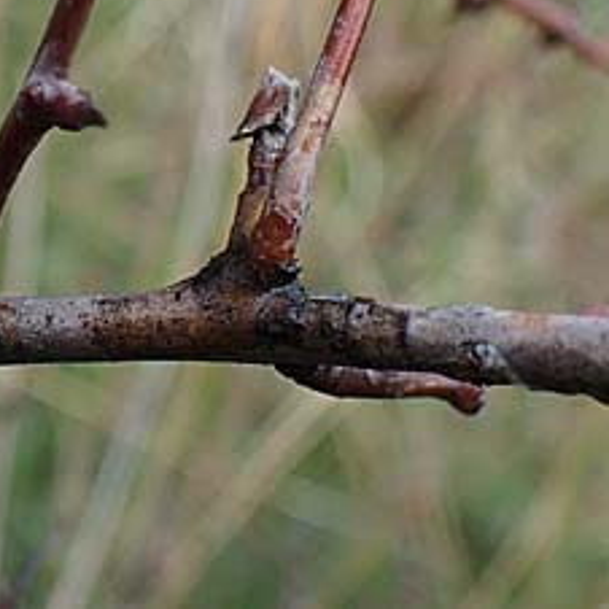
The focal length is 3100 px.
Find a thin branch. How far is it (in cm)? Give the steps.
Location: (386, 386)
Endpoints: (278, 370), (483, 397)
Size in the image = √((483 − 278)² + (397 − 370)²) = 207 px
True size ≈ 2.0 cm
Distance from the camera = focal length × true size ÷ size in the image = 3100 × 2.0 ÷ 207 = 30.0 cm
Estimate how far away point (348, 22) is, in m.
0.299
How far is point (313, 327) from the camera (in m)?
0.288
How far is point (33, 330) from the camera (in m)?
0.301
